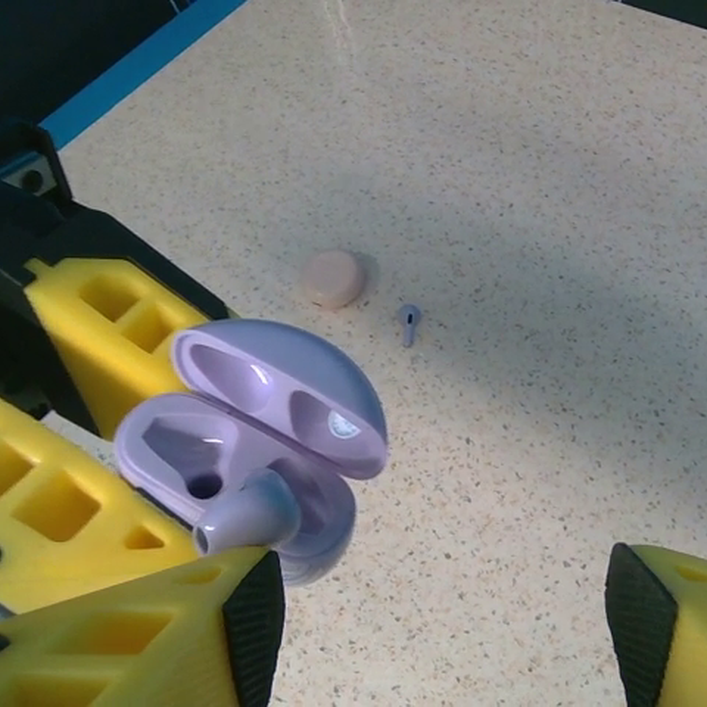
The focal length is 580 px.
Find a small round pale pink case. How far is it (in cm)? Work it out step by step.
Location: (332, 277)
Edge pixels: (301, 279), (366, 279)
Size in the image = 366 - 301 = 65 px
True size: about 5.0 cm
Distance = focal length * true size / size in the image = 580 * 5.0 / 65 = 44.6 cm
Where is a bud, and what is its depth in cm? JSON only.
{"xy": [245, 516], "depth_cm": 9.1}
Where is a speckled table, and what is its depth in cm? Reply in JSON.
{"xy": [625, 295], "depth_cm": 41.6}
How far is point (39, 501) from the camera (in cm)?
9.9
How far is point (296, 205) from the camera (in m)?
0.501
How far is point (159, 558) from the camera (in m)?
0.103
